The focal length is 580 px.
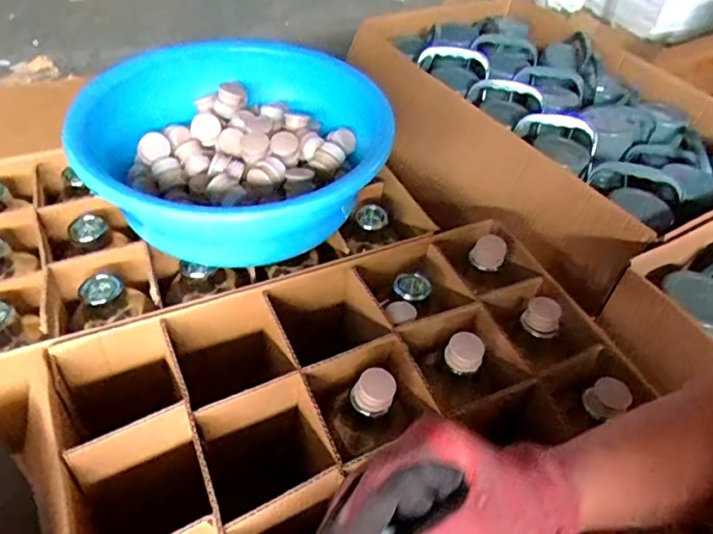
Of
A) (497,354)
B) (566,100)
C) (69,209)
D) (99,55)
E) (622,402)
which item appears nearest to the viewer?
(622,402)

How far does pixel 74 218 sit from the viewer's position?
2.554 ft

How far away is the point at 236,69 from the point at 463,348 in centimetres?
52.2

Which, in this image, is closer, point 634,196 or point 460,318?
point 460,318

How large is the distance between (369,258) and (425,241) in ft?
0.26

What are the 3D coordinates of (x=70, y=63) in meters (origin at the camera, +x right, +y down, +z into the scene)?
(-0.846, -0.600, 1.721)

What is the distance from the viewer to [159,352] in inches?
25.89

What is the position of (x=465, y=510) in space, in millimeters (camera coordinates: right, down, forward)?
(52, 116, 278)

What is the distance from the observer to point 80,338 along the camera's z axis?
62.7 cm

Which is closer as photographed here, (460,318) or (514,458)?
(514,458)

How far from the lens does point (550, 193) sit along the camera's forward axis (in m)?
0.77

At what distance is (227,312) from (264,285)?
5.4 cm

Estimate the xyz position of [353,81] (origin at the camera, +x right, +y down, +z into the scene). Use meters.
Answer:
(-0.004, -0.254, 0.795)

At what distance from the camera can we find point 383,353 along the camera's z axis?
2.094 ft

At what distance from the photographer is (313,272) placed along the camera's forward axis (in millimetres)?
725

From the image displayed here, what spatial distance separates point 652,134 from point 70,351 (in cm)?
86.9

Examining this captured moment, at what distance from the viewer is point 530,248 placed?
0.80 metres

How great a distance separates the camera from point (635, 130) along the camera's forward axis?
895 millimetres

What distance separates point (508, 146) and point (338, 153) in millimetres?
231

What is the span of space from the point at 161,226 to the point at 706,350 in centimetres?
60.3

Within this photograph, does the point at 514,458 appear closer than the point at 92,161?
Yes

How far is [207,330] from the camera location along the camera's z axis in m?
0.69

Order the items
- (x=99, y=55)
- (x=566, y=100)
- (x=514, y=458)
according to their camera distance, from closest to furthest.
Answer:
(x=514, y=458)
(x=566, y=100)
(x=99, y=55)
